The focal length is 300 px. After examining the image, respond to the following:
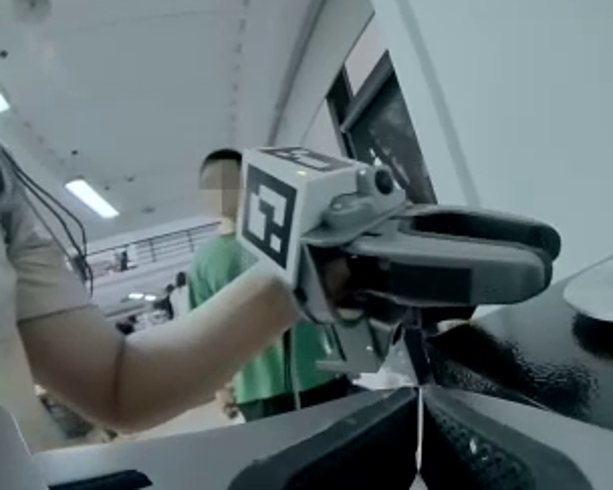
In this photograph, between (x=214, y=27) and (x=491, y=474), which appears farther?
(x=214, y=27)

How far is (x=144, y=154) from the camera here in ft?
9.97

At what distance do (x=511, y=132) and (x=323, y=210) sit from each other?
1.428ft

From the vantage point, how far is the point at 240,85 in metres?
2.44

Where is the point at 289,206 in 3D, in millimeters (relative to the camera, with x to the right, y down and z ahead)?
(-10, -21, 174)

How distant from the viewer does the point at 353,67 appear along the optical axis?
4.508ft

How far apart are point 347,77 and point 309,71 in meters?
0.39

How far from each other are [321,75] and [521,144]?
143.7cm

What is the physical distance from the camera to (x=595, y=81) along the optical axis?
9.92 inches

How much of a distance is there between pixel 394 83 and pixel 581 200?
3.441 ft

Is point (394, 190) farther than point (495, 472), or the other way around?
point (394, 190)

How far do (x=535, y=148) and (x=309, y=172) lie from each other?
1.382ft

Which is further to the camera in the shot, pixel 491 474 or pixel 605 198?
pixel 605 198

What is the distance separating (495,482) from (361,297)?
12.6 centimetres

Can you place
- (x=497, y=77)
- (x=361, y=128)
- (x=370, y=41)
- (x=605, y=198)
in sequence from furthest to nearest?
1. (x=361, y=128)
2. (x=370, y=41)
3. (x=497, y=77)
4. (x=605, y=198)

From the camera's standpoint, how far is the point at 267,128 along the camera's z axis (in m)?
2.72

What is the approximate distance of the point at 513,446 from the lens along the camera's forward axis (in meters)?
0.06

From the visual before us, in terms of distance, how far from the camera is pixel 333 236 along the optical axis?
16.7 cm

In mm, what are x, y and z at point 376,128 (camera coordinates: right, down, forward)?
(313, -573, 1411)

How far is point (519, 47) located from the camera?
0.35 metres

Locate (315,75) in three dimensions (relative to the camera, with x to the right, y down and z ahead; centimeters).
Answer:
(0.4, -96.5, 166.5)

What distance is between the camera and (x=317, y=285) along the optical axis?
0.17 meters

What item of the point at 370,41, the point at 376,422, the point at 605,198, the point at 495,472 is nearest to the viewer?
the point at 495,472
